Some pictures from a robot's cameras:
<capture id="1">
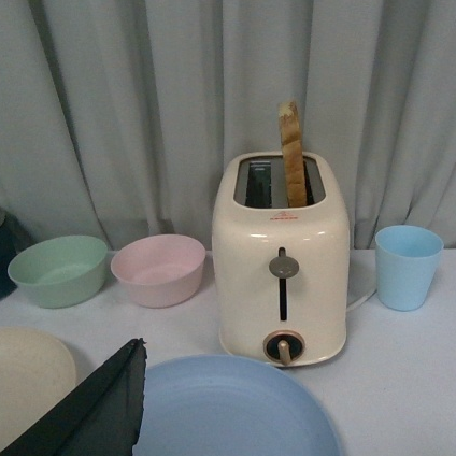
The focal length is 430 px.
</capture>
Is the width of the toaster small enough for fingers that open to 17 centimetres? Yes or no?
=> yes
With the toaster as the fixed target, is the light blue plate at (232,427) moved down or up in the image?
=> up
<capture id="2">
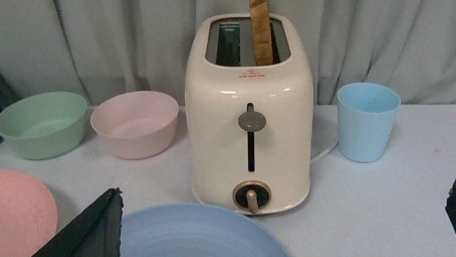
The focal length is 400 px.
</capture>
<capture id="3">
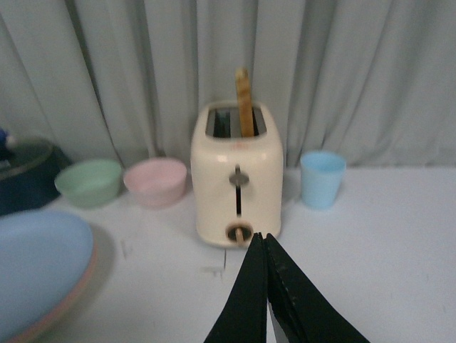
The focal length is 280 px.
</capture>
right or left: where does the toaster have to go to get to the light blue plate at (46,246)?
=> left
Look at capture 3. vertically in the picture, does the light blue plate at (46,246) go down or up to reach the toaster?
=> up
